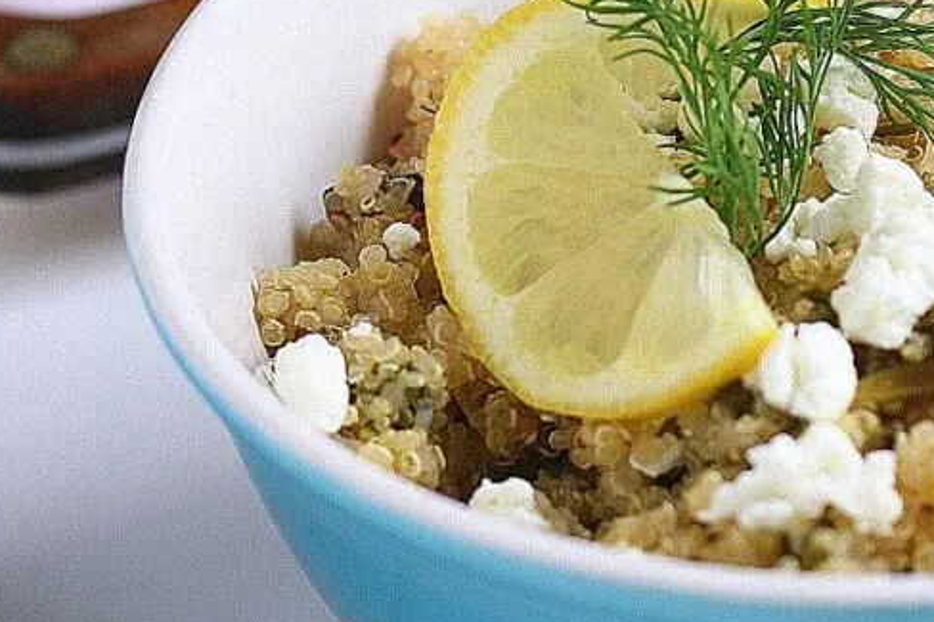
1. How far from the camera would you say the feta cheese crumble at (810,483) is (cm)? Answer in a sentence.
The feta cheese crumble at (810,483) has a depth from the camera of 33.9cm.
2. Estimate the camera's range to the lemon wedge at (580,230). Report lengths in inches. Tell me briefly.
The depth of the lemon wedge at (580,230) is 14.9in.
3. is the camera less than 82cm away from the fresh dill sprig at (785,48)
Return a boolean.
True
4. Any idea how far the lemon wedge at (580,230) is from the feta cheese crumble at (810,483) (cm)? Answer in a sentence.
The distance of the lemon wedge at (580,230) from the feta cheese crumble at (810,483) is about 5.5cm.
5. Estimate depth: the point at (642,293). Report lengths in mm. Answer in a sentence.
The estimated depth of the point at (642,293) from the camera is 368mm.
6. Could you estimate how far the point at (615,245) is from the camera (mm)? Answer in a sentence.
The estimated depth of the point at (615,245) from the camera is 374mm.
